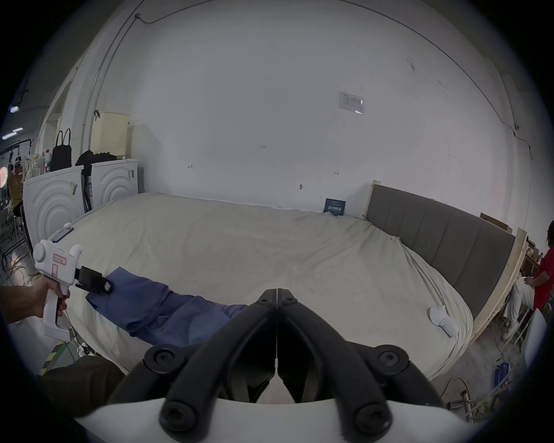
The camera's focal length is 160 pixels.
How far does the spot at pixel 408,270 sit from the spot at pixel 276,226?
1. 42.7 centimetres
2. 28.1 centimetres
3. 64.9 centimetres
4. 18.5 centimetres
3.
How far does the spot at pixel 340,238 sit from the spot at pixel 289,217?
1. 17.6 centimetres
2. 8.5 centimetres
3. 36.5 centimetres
3.
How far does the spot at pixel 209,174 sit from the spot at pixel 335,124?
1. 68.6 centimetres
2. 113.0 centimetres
2.
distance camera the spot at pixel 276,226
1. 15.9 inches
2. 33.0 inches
2.
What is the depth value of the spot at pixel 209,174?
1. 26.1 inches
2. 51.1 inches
2.
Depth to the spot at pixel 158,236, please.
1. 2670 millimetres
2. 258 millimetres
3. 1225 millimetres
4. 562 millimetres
4.
